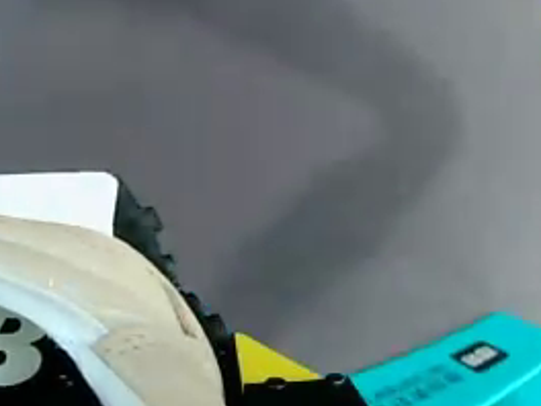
Along the camera's viewing axis, the spot at pixel (380, 119) is 44.2 centimeters out.
The estimated depth of the spot at pixel (341, 152) from the camera is 42.9 centimeters.
Seen from the camera, the spot at pixel (400, 126) lies at a depth of 45.2 centimeters.
The image puts the spot at pixel (169, 70) at a depth of 36.3 centimeters.
The range from the camera to the spot at pixel (93, 142) is 34.8 centimeters.
The image puts the spot at pixel (201, 240) at a depth of 39.0 centimeters.
